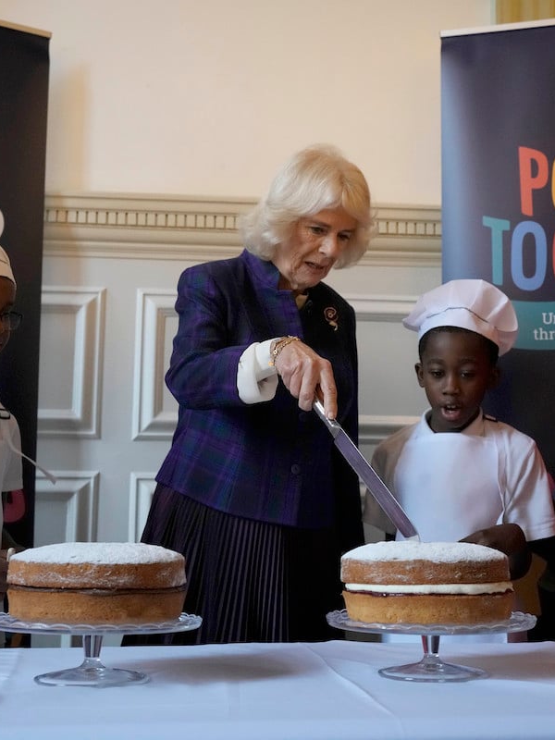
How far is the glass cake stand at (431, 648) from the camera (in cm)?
146.0
